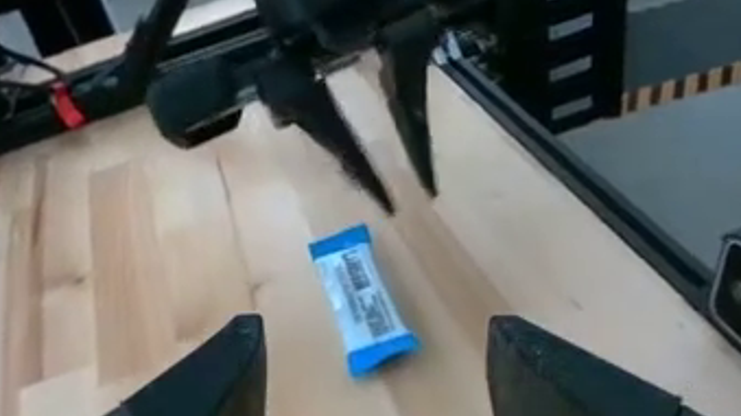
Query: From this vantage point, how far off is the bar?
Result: 35.1 centimeters.
